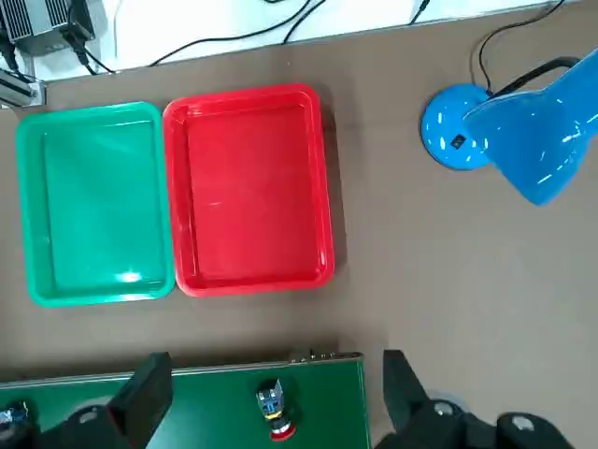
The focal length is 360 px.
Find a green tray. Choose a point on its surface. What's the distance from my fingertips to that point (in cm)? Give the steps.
Where the fingertips would meet: pixel (280, 353), depth ≈ 15.6 cm
Green tray: pixel (92, 173), depth ≈ 63.9 cm
Forward = object depth − fingertip depth = 63.9 − 15.6 = 48.3 cm
Right of the fingertips ≈ -36.2 cm
Down from the fingertips ≈ -14.8 cm
Total distance = √(forward² + right² + down²) = √(48.3² + (-36.2)² + (-14.8)²) = 62.1 cm
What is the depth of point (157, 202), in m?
0.630
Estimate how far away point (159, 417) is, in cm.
12.5
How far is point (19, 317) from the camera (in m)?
0.650
